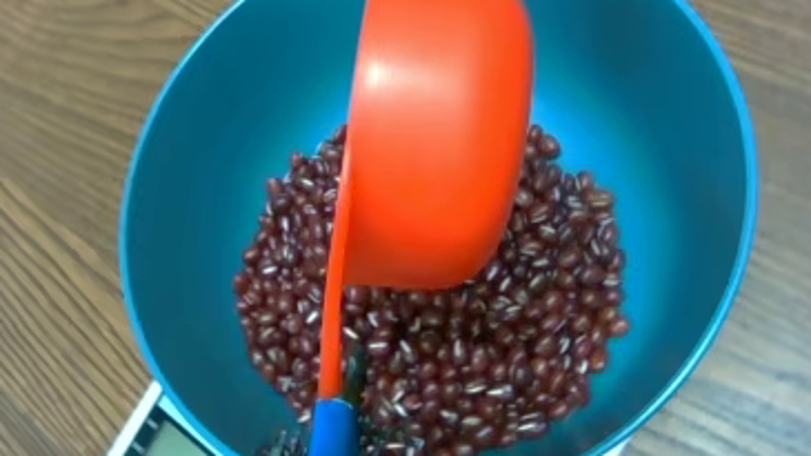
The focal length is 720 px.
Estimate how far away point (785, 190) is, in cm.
25.7
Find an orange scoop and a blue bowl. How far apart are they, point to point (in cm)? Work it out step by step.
Orange scoop: pixel (441, 92), depth ≈ 11.1 cm
Blue bowl: pixel (638, 101), depth ≈ 21.4 cm
Offset in the image plane ≈ 7.4 cm
Depth offset = 21.4 − 11.1 = 10.3 cm
Straight-line distance = √(offset in the image plane² + depth offset²) = √(7.4² + 10.3²) = 12.7 cm
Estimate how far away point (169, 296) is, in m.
0.212
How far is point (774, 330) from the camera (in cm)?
24.1
